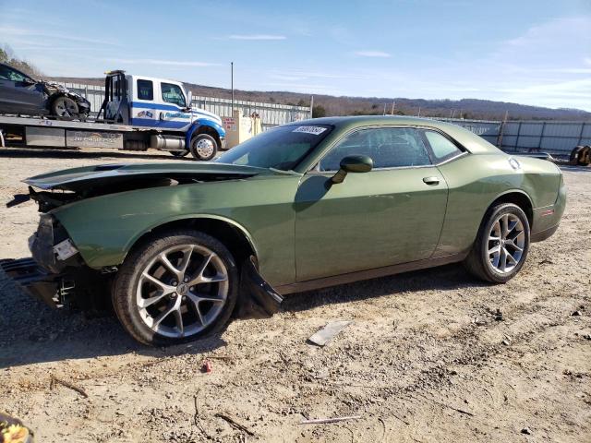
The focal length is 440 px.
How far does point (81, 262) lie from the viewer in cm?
261

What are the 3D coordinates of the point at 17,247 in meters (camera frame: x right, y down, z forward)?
(-2.85, 0.27, 4.55)

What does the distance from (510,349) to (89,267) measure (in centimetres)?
280

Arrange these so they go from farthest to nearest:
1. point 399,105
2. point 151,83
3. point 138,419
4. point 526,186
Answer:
point 399,105
point 151,83
point 526,186
point 138,419

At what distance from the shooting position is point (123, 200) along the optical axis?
266 cm

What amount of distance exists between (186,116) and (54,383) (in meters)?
13.3

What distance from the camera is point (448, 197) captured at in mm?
3744

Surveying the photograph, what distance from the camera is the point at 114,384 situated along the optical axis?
2469mm

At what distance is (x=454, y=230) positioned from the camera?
3.87 meters

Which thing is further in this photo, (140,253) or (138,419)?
(140,253)

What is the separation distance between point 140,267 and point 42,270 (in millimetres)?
697

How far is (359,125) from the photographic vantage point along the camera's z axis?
358 cm

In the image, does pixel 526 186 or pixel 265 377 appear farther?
pixel 526 186

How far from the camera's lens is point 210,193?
9.44 feet

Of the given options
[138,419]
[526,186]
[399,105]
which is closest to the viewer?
[138,419]

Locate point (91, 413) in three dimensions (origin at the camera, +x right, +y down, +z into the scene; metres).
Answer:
(-1.02, 0.96, 2.22)

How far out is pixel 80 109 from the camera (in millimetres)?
13867

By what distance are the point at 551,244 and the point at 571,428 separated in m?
4.06

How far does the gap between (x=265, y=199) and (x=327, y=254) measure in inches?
25.0

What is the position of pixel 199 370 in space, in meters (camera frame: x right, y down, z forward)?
(-0.57, 0.88, 2.64)

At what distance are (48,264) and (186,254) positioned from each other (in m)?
0.79

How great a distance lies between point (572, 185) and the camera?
1252cm
